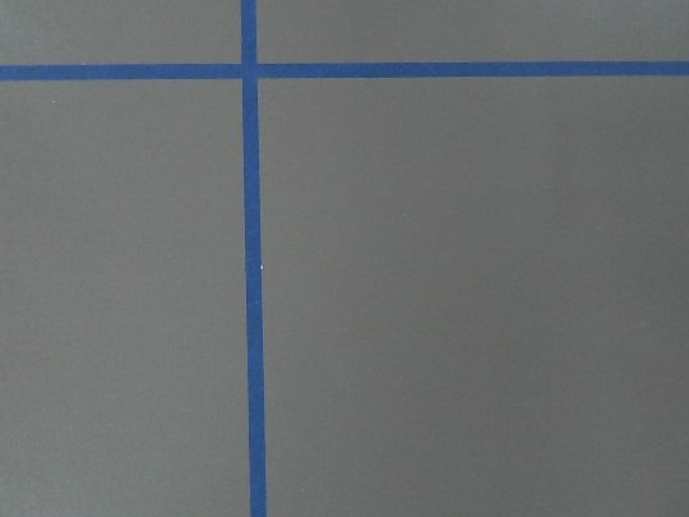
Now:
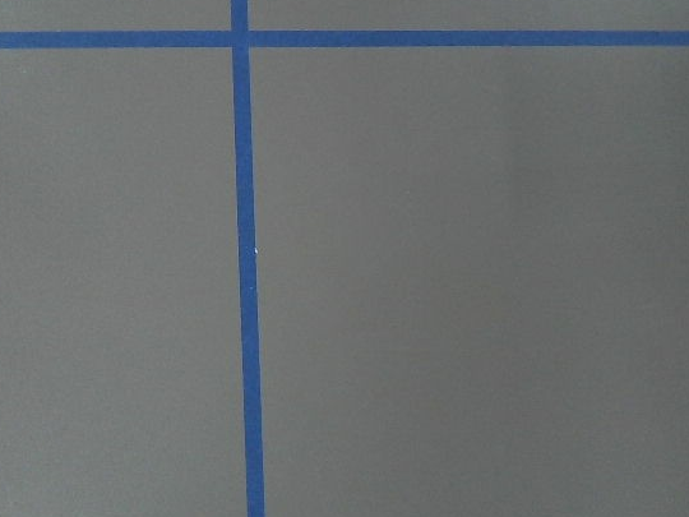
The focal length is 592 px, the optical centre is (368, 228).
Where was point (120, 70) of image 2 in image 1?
[139, 100]
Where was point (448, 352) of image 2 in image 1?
[440, 365]
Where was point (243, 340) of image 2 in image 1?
[248, 350]
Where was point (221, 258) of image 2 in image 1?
[229, 273]
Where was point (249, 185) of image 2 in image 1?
[255, 206]
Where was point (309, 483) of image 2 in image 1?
[308, 485]
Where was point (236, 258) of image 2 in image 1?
[243, 274]
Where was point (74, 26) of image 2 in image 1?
[98, 59]
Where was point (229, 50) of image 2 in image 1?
[239, 81]
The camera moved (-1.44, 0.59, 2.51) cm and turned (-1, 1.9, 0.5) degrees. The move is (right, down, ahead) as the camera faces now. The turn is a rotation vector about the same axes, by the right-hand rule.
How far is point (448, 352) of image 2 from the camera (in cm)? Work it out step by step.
Same point in image 1: (440, 365)
Lens distortion: small
Corrected for the turn = (440, 365) rotated by (1, -1.9, -0.5) degrees = (421, 353)
Parallax in x = 421 - 448 = -27 px
Pixels from centre = 421 - 368 = 53 px
Depth = (focal length * move right - pixels from centre * move ahead) / parallax = (592 * (-1.44) - 53 * 2.51) / (-27) = (-852.48 - 133.03) / (-27) = -985.51 / (-27) = 36.5 cm
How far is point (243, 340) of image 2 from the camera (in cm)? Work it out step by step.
Same point in image 1: (248, 350)
Lens distortion: small
Corrected for the turn = (248, 350) rotated by (1, -1.9, -0.5) degrees = (229, 341)
Parallax in x = 229 - 243 = -14 px
Pixels from centre = 229 - 368 = -139 px
Depth = (focal length * move right - pixels from centre * move ahead) / parallax = (592 * (-1.44) - (-139) * 2.51) / (-14) = (-852.48 - (-348.89)) / (-14) = -503.59 / (-14) = 36.0 cm
